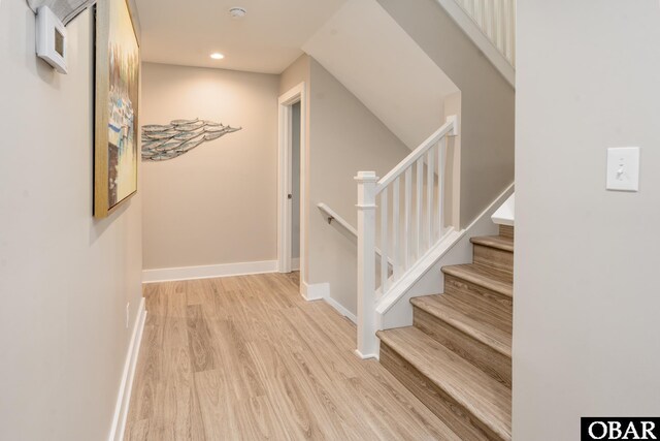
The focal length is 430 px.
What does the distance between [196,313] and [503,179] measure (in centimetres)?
265

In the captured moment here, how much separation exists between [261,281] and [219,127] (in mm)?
1756

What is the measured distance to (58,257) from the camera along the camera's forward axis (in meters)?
1.04

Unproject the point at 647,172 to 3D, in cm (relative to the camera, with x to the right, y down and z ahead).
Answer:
(80, -12, 109)

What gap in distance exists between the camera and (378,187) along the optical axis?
2.69 meters

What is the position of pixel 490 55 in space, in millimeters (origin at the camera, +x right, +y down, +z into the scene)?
(1096, -1128, 2938)

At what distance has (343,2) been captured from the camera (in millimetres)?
2938

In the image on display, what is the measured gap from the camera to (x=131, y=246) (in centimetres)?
277

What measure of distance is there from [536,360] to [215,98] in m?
4.22

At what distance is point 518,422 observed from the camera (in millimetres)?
1569

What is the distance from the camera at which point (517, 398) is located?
1.57 m

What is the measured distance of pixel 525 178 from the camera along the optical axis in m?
1.47

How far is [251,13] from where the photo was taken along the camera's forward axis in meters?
3.16

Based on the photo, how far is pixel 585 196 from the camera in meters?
1.26

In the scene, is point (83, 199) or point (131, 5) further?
point (131, 5)

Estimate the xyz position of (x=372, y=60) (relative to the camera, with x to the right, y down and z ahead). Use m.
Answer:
(0.33, -1.23, 3.31)

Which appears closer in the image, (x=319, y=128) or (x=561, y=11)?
(x=561, y=11)

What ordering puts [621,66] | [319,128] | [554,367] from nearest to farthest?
[621,66], [554,367], [319,128]

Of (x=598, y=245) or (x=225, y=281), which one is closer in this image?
(x=598, y=245)

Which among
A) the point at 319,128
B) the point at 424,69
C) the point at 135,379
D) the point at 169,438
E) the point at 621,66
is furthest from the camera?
the point at 319,128

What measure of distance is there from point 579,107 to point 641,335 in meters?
0.65

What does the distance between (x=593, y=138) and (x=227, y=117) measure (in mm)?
4138

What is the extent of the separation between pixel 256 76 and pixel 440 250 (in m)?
3.11
